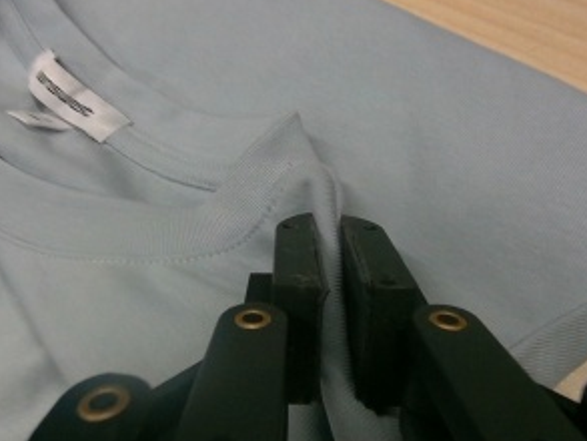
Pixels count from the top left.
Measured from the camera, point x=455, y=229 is 105 mm away.
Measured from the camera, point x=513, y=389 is 56 mm away.
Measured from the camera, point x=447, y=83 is 131 mm away.
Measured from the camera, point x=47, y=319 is 108 mm away.
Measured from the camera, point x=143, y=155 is 140 mm away.
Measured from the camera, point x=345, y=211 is 118 mm away.
